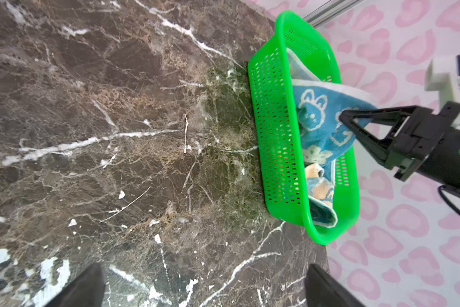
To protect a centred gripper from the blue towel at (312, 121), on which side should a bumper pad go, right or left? right
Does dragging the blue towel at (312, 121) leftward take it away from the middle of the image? no
